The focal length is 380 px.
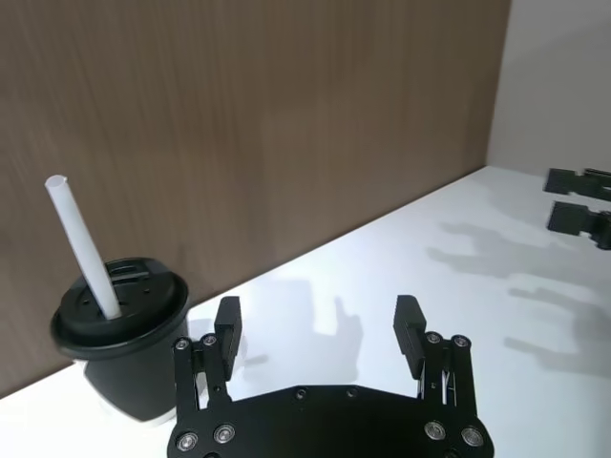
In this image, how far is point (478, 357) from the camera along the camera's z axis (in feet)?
1.099

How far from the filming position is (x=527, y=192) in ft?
2.256

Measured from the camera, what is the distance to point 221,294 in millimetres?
431

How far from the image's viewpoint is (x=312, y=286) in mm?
438

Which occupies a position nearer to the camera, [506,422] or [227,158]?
[506,422]

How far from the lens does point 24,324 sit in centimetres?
30.2

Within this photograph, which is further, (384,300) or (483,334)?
(384,300)

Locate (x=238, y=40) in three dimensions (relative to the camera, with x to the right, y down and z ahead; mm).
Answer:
(-61, -176, 345)

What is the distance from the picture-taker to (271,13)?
35.8 cm

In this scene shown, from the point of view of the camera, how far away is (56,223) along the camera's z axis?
0.967ft

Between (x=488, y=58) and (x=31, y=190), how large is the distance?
0.713 meters

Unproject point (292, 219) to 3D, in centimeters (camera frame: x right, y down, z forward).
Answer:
(-1.5, -1.4, 47.2)

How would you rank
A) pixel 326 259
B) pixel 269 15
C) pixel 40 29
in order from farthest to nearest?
pixel 326 259 → pixel 269 15 → pixel 40 29

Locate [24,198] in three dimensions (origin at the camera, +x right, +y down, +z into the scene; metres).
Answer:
(-0.207, -0.024, 0.275)

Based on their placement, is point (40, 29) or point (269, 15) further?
point (269, 15)

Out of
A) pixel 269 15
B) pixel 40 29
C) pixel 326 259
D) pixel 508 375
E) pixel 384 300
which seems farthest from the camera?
pixel 326 259

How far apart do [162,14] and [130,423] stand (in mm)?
320

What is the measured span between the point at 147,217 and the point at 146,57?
135 millimetres

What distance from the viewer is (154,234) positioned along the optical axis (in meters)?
0.353

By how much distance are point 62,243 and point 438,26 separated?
1.806 ft

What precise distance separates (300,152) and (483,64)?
438mm

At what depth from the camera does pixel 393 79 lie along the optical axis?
1.684 feet

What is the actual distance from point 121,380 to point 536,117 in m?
0.746
